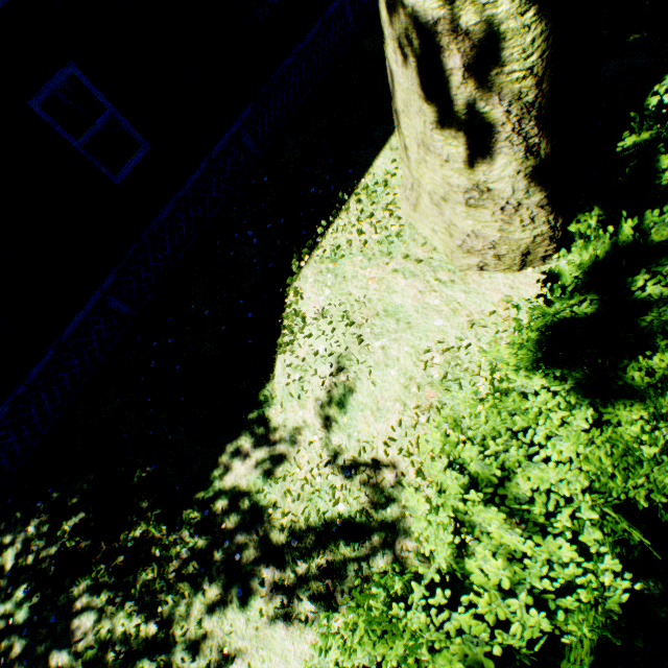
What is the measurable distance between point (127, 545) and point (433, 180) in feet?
22.1

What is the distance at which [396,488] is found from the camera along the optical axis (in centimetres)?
395

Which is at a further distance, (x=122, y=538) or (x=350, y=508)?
(x=122, y=538)

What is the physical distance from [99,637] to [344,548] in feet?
12.4

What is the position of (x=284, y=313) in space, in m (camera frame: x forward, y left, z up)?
(5.38, 0.80, 0.33)

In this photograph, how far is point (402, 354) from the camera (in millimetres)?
4172

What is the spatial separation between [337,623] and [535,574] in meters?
2.65

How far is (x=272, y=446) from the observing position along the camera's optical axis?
4840 millimetres

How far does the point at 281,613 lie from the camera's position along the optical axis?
3834 mm

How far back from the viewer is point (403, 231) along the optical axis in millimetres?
5074

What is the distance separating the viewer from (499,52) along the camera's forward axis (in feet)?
9.09

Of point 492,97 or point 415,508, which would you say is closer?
point 415,508

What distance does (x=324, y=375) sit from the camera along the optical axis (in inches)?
183

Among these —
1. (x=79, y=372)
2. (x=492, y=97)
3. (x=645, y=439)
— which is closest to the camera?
(x=645, y=439)

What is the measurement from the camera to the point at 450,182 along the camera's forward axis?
12.4 feet

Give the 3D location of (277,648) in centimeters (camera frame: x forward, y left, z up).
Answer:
(369, 63, -348)

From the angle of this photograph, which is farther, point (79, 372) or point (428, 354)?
point (79, 372)

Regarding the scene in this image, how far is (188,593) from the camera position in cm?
432

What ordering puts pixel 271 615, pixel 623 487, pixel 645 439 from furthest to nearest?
pixel 271 615 → pixel 645 439 → pixel 623 487

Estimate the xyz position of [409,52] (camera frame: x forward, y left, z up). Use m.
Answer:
(3.22, -0.73, 2.71)

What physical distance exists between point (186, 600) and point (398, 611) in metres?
3.66

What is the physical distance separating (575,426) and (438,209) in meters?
3.12

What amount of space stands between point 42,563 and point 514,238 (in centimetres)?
860
